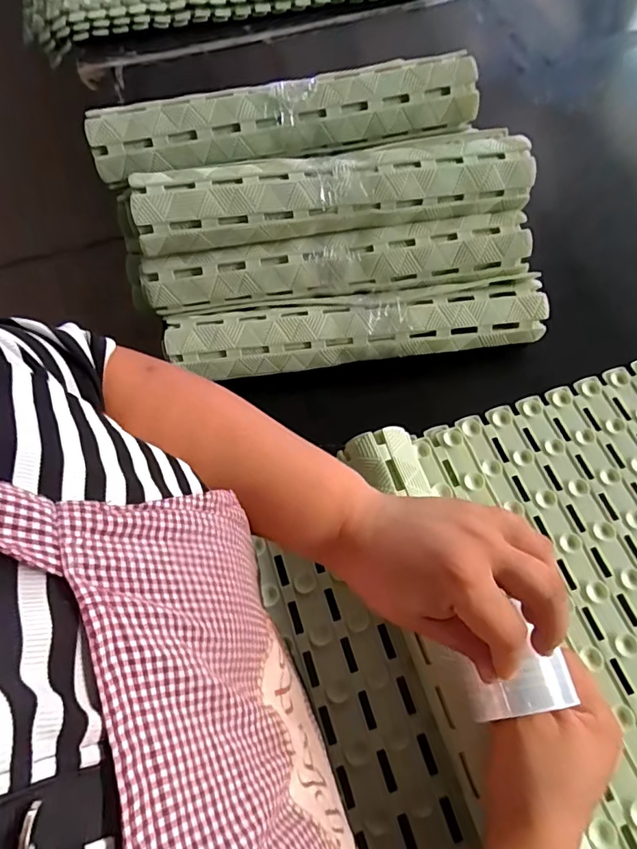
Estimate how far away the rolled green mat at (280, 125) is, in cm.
52.7
